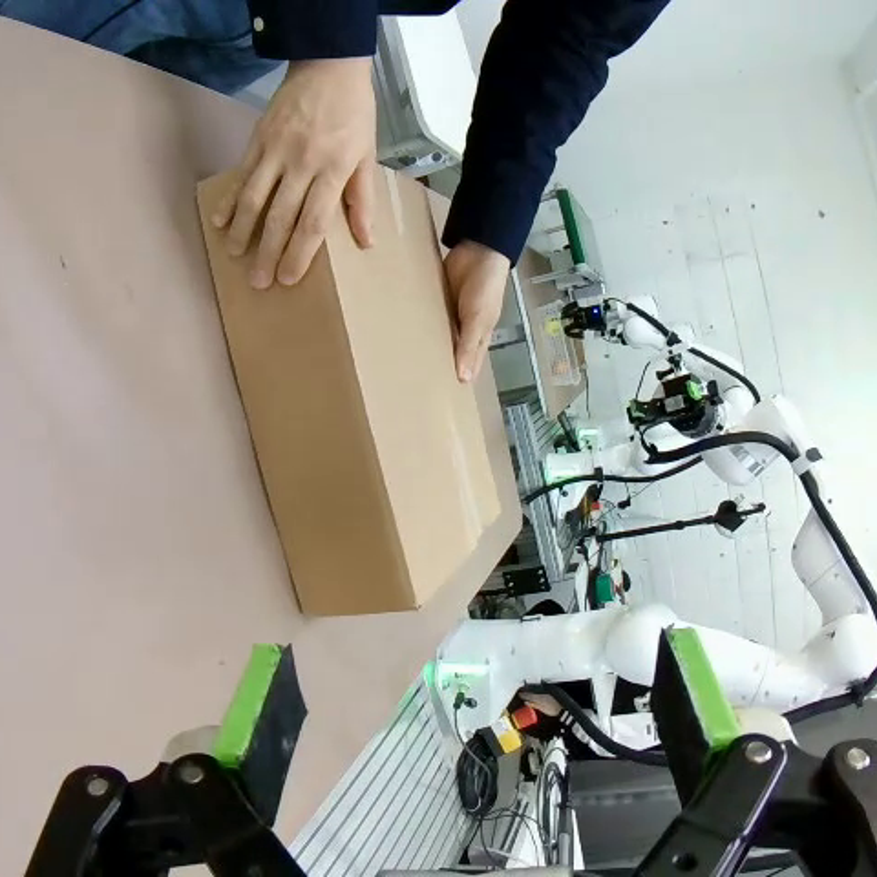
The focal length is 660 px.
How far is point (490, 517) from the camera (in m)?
0.672
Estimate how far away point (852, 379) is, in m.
2.848
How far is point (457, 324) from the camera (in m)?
0.658
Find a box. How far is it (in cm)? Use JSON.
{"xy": [364, 421], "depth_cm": 45.2}
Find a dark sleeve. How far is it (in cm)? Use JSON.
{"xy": [291, 28], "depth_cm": 37.6}
